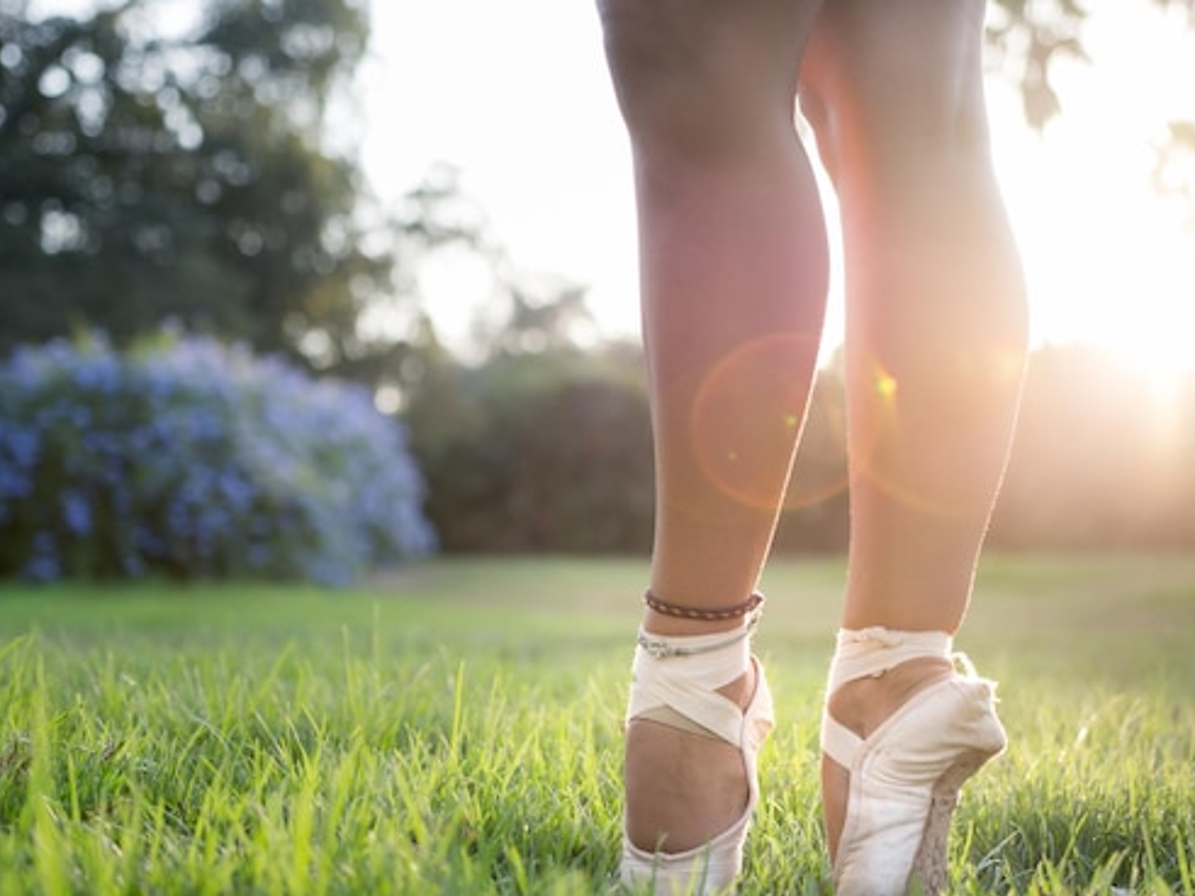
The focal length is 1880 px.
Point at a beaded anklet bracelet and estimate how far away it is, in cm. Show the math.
Position in the image: (704, 609)
Opposite edges: (646, 605), (760, 607)
Apparent span = sqrt((760 - 646)^2 + (607 - 605)^2) = 114 px
True span: about 7.6 cm
Depth = focal length * true span / apparent span = 1880 * 7.6 / 114 = 125.3 cm
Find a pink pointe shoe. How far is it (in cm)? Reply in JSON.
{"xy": [904, 775], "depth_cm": 122.3}
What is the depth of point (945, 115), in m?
1.278
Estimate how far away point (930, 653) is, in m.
1.242
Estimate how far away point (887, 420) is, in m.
1.274
